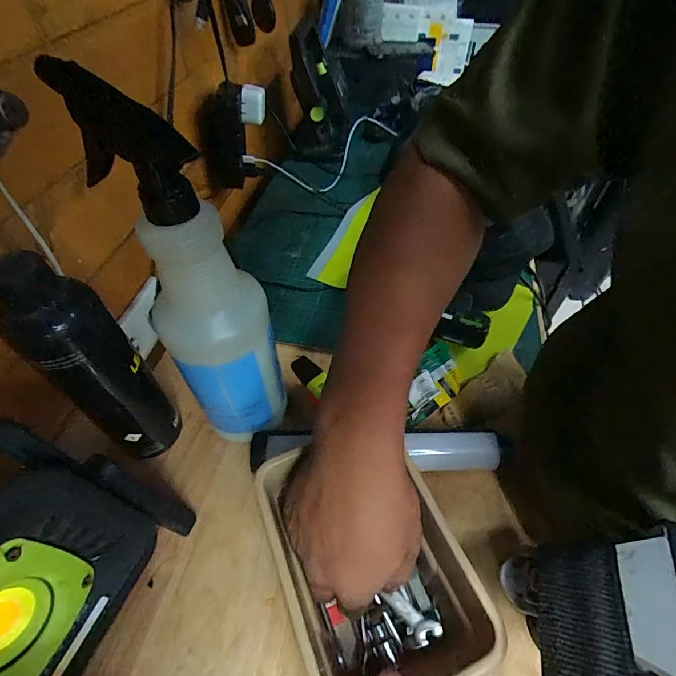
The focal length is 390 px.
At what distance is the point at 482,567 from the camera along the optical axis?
1.072 feet

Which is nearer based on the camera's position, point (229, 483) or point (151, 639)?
point (151, 639)

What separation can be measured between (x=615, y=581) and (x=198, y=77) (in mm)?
718

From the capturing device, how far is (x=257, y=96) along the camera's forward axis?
54.8 cm

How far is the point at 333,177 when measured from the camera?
697 mm

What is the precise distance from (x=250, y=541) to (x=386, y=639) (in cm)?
13.5

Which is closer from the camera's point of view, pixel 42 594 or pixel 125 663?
pixel 42 594

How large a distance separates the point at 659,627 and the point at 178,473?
369 mm

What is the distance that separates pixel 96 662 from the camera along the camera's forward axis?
0.285m

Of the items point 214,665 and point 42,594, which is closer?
point 42,594

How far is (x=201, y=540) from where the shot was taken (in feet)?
1.122

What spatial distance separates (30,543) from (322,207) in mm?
552

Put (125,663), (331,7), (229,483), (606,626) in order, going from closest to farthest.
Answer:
(606,626)
(125,663)
(229,483)
(331,7)

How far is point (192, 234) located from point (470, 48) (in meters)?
1.077

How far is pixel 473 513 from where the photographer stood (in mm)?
356

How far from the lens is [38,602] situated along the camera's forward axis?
24.5cm

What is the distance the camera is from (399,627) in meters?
0.280

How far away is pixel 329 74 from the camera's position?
2.330 ft

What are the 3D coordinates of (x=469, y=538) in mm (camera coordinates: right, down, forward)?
(117, 178, 343)

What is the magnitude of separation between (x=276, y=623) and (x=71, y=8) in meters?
0.556

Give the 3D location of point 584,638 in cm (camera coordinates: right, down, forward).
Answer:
(12.0, 14.6, 18.8)

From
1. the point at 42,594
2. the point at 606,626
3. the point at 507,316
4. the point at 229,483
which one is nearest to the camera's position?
the point at 606,626

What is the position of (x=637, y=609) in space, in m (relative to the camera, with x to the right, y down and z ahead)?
(0.144, 0.130, 0.185)
